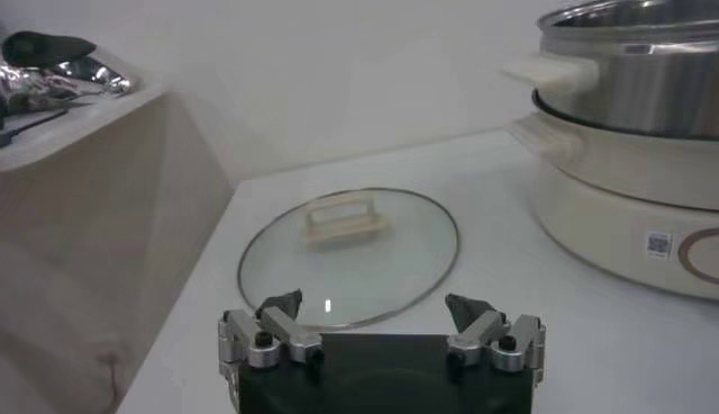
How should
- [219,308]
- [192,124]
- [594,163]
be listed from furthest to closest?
[192,124] > [219,308] > [594,163]

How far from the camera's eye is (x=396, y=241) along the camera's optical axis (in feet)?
1.52

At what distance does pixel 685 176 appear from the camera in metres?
0.26

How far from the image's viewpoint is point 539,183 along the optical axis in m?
0.43

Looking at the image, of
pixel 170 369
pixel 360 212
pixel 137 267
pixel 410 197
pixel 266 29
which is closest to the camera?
pixel 170 369

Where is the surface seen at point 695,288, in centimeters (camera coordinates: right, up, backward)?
(27.3, -6.5, -29.9)

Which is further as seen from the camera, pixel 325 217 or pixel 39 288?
pixel 39 288

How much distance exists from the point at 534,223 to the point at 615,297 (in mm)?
129

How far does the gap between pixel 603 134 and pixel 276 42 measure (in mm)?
518

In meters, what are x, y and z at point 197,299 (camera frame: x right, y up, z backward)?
(-0.195, -0.108, -0.437)

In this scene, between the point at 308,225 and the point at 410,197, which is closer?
the point at 308,225

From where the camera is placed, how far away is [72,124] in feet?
1.44

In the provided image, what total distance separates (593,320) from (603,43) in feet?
0.73

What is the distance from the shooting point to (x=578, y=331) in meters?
0.31

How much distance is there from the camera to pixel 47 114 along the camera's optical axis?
528 mm

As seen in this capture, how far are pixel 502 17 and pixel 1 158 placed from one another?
694 millimetres

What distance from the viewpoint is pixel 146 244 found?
0.81 metres

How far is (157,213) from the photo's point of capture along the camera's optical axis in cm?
76.9

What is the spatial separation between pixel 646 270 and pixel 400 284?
222 millimetres

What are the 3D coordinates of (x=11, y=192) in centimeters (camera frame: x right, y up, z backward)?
(-69.6, 3.1, -72.9)

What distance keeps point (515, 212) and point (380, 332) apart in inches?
9.50

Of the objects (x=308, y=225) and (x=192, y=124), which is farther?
(x=192, y=124)

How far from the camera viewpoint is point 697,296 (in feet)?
1.00
